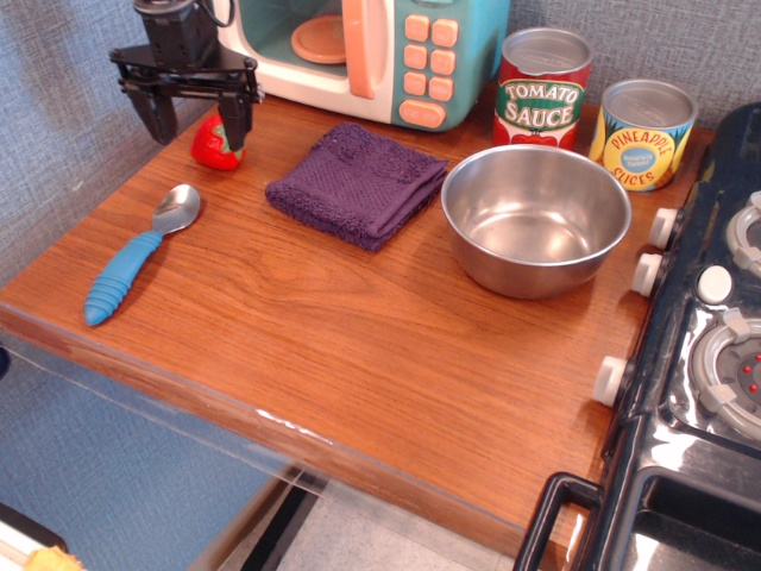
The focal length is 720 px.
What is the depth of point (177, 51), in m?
0.460
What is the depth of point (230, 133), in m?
0.502
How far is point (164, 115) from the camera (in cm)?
51.8
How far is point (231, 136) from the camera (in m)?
0.504
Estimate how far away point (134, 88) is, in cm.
48.6
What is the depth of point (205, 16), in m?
0.470
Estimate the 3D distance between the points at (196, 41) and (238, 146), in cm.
7.8
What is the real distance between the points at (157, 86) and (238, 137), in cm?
6.3
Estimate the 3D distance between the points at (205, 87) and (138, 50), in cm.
5.1
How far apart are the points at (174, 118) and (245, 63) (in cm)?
9.1
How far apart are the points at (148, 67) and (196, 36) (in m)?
0.041
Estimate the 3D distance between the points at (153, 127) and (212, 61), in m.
0.071
